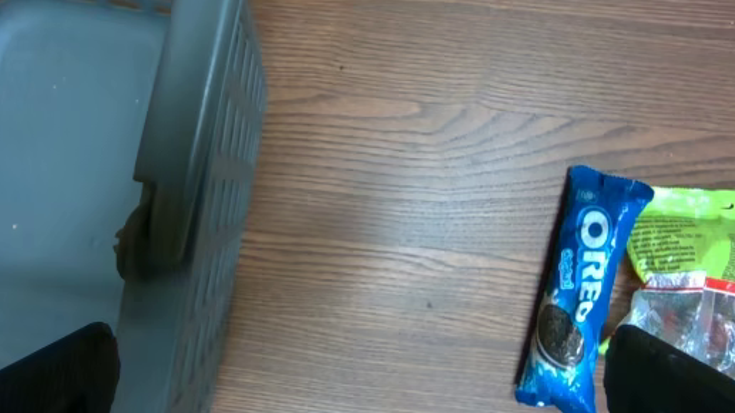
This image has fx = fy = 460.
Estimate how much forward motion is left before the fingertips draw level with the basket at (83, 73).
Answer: approx. 30.0 cm
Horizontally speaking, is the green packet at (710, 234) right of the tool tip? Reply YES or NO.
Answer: YES
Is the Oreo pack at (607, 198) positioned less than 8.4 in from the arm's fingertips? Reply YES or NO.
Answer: NO
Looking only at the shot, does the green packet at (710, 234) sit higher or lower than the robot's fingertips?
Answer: higher
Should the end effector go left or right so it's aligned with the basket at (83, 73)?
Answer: left
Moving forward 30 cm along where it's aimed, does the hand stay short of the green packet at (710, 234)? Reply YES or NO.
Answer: NO
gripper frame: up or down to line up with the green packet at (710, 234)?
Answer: down
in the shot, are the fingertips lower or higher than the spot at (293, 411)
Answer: higher
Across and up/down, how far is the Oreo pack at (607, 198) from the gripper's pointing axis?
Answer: right 19.8 cm / down 9.5 cm
